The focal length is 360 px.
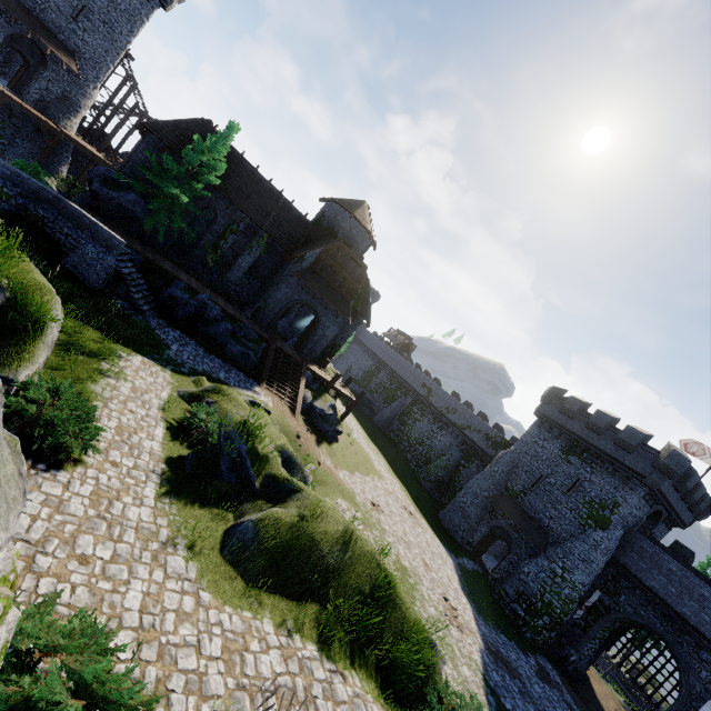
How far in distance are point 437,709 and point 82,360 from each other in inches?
556

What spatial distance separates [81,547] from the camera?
607 cm

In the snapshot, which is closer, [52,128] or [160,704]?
[160,704]

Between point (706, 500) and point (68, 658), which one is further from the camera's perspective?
point (706, 500)

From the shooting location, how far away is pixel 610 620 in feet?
84.1

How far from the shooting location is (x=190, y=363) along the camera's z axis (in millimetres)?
17766

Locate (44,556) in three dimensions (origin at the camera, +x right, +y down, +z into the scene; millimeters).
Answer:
(-4845, 3129, 5547)

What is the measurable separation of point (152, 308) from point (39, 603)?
1809 cm

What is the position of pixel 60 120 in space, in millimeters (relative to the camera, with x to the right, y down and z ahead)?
(-25513, -20324, 30750)

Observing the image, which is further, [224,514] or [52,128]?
[52,128]

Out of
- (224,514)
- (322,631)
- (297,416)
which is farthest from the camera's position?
(297,416)

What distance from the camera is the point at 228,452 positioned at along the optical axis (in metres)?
10.5

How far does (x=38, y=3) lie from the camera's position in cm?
2603

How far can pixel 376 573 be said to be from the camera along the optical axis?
33.3 feet

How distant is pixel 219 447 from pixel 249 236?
69.5 ft

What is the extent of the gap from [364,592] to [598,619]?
27.5 meters

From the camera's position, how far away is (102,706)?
149 inches

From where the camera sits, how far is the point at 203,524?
28.0 ft

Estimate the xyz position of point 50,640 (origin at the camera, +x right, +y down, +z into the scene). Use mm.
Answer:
(-3378, 3156, 3938)

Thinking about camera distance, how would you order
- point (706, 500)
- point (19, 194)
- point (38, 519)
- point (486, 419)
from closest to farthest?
point (38, 519), point (19, 194), point (706, 500), point (486, 419)

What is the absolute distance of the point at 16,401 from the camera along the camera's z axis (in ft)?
22.5

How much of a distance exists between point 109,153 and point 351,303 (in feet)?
119

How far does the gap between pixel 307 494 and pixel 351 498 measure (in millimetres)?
13230
